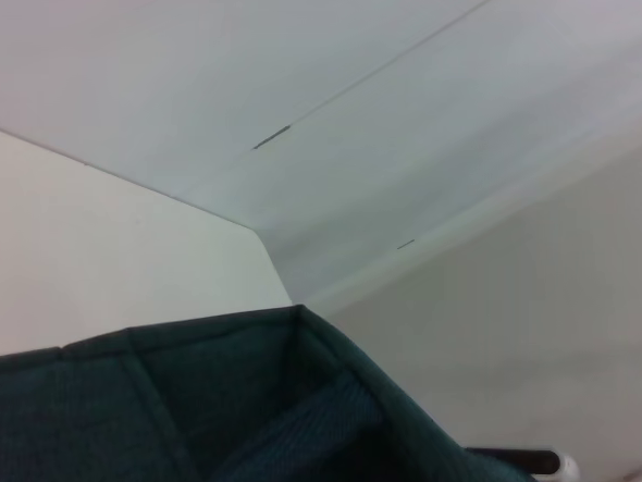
**Question:** What's the z-distance of pixel (583,439) from the camera, in m?
**Answer:** In camera coordinates, pixel (583,439) has a depth of 1.5 m.

**Question:** Distance of pixel (622,145) from the lens, in m?
**Answer:** Measured from the camera, pixel (622,145) is 1.3 m away.

**Question:** How long would a straight line from pixel (520,125) to pixel (559,333) be, in m?
**Answer:** The direct distance between pixel (520,125) and pixel (559,333) works out to 0.7 m.

**Question:** Tell me the distance between the camera and pixel (621,200). (in m)
**Answer:** Pixel (621,200) lies at roughly 1.5 m from the camera.

**Question:** Quick one: how much further out is pixel (559,333) than pixel (520,125), in m?
**Answer:** Along the depth axis, pixel (559,333) lies beyond pixel (520,125) by 0.6 m.

**Question:** What distance is pixel (552,264) from the camera at, in m?
**Answer:** The camera sees pixel (552,264) at a depth of 1.5 m.

